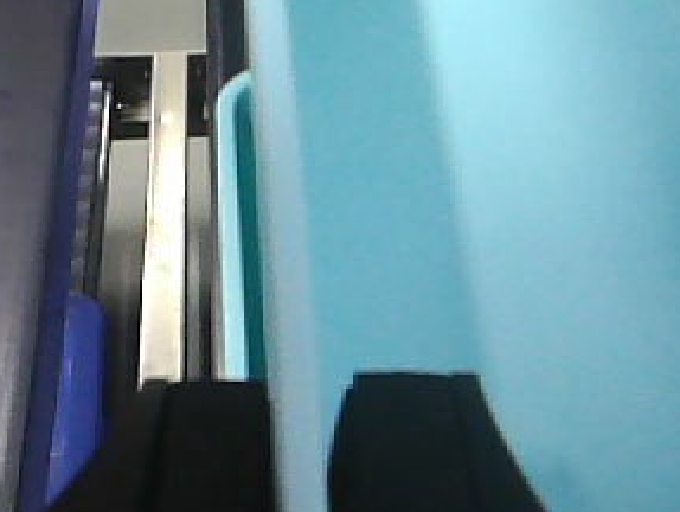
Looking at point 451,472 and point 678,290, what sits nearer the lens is point 451,472.
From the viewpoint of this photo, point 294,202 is 4.8 inches away.
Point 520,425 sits 8.5 inches from the camera.
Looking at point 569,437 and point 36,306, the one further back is point 36,306.
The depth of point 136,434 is 4.0 inches.
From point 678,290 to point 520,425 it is 1.5 inches.
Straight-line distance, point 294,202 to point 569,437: 4.3 inches.
